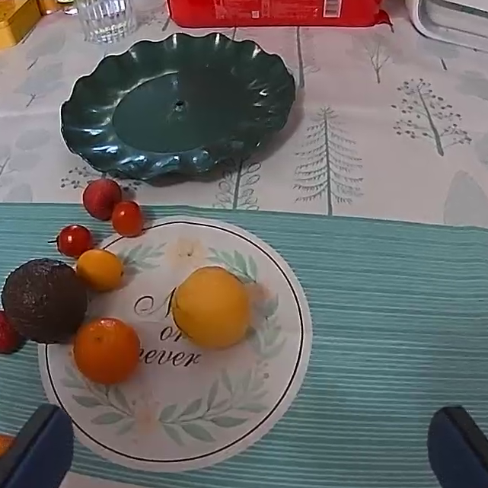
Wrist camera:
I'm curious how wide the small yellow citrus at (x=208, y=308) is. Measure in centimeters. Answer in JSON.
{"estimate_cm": 5.3}
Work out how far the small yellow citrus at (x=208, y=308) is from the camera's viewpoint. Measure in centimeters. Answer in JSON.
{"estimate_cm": 29.3}
